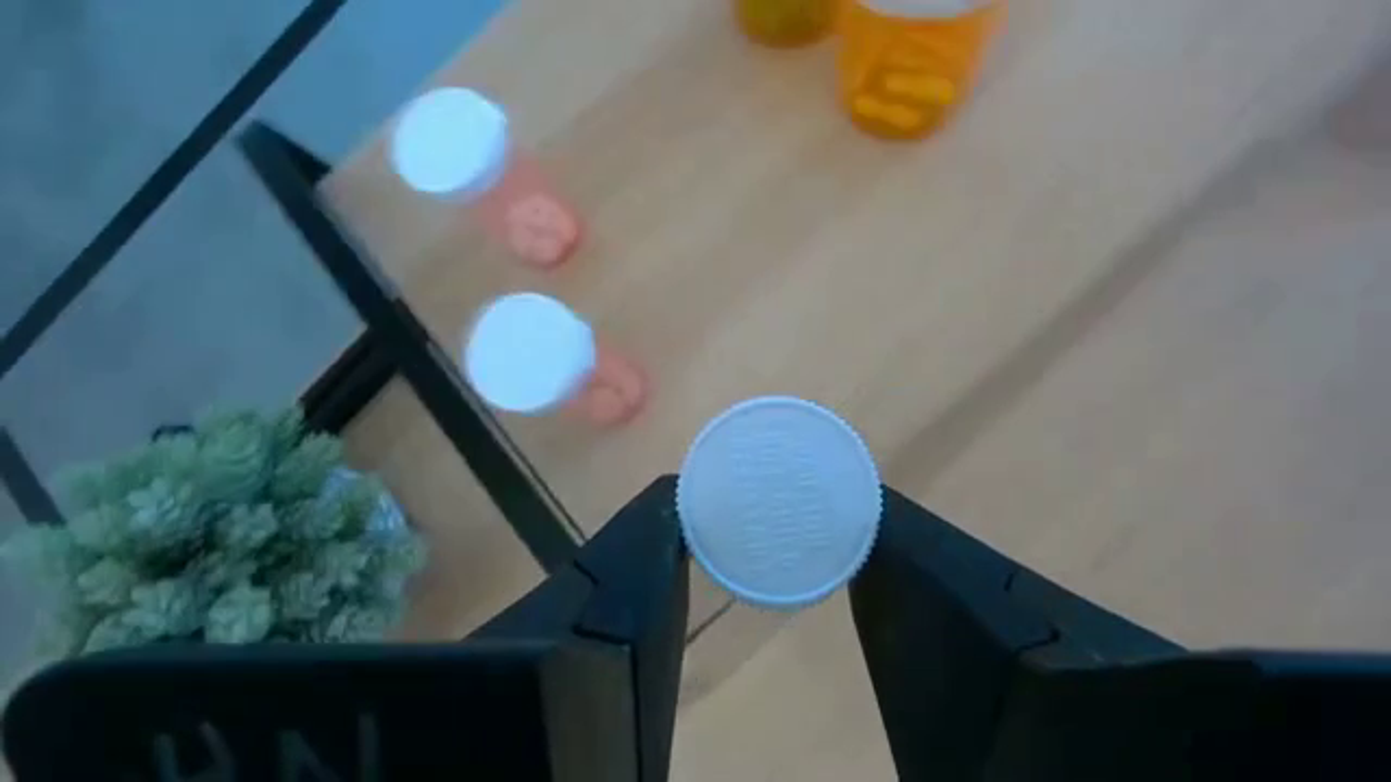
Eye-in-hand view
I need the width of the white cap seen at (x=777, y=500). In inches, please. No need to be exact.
1 in
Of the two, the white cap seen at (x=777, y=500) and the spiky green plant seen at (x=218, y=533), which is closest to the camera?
The white cap
